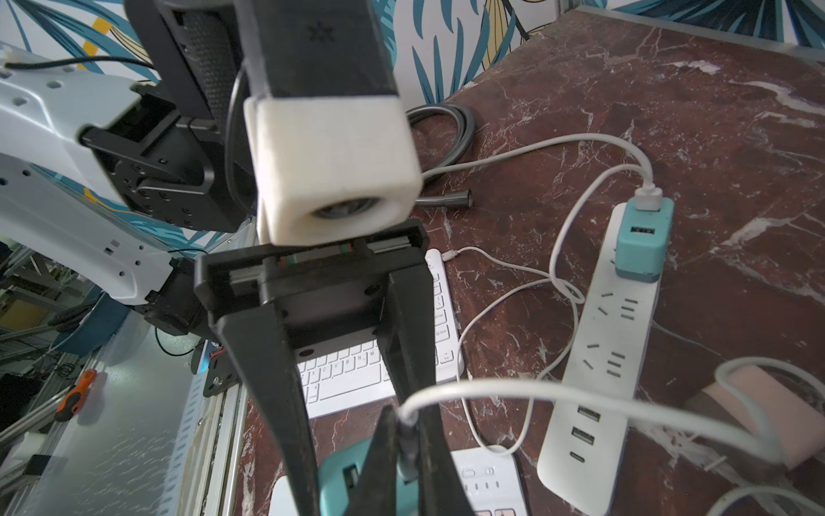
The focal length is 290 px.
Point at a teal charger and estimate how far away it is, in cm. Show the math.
Pixel: (643, 237)
Opposite edges: (634, 280), (648, 211)
Size in the image = sqrt((648 - 634)**2 + (280 - 211)**2) = 70 px
Actual size ~ 4.9 cm
Distance = focal length * actual size / size in the image = 290 * 4.9 / 70 = 20.3 cm
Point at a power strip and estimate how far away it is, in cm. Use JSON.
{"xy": [582, 446], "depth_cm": 18.6}
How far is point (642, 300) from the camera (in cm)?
21.3
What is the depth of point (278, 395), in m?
0.100
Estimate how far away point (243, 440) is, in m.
0.358
